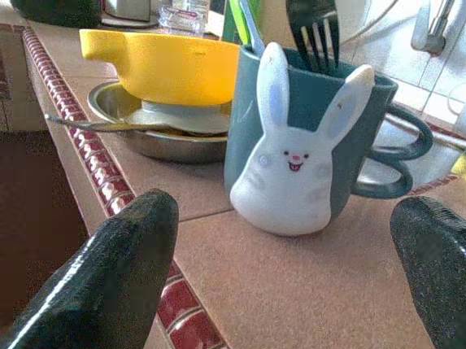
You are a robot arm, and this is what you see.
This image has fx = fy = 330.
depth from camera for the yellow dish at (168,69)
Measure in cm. 23.1
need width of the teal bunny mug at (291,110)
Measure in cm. 10.1
